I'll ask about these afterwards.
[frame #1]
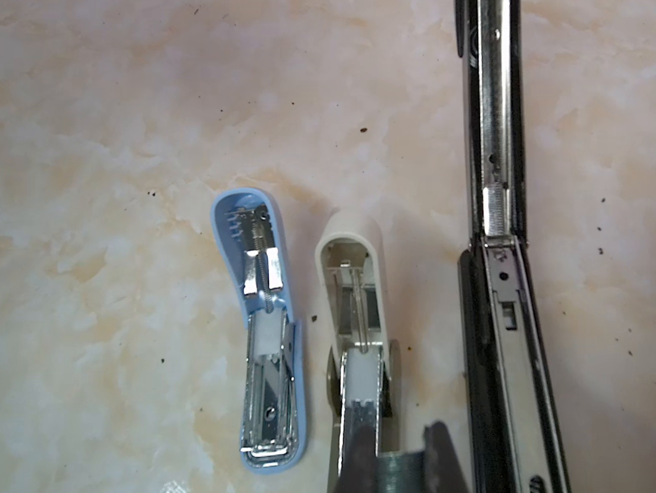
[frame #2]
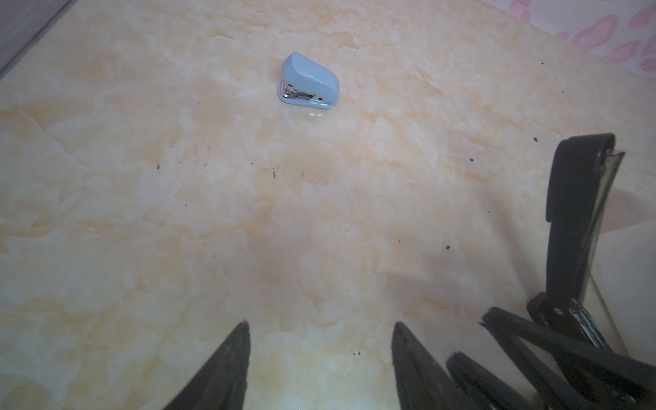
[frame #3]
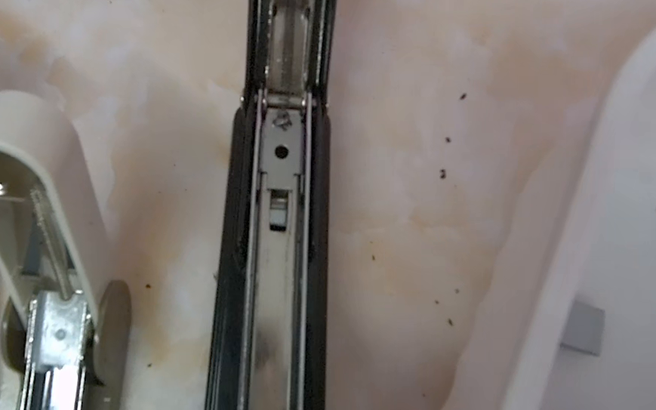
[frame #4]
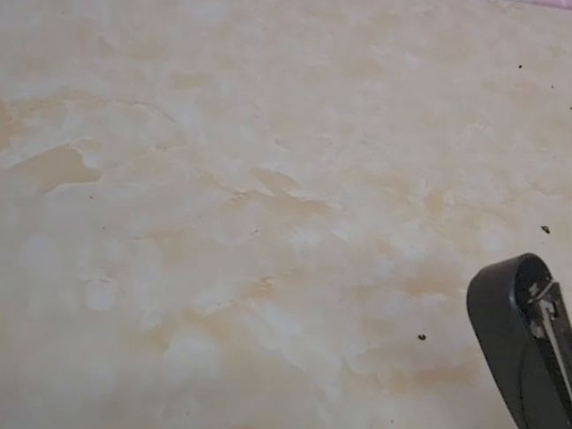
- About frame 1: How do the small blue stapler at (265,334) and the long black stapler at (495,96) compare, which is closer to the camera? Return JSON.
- {"estimate": "long black stapler"}
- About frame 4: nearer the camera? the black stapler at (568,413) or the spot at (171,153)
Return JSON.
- {"estimate": "black stapler at (568,413)"}
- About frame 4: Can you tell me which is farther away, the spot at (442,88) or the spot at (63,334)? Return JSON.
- {"estimate": "spot at (442,88)"}
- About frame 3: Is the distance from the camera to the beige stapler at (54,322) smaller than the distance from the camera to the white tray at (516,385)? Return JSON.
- {"estimate": false}
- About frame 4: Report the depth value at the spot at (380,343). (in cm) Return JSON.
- {"estimate_cm": 29.7}
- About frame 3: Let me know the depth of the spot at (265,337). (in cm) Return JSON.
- {"estimate_cm": 13.0}
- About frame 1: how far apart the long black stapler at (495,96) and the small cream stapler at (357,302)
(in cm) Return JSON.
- {"estimate_cm": 9.4}
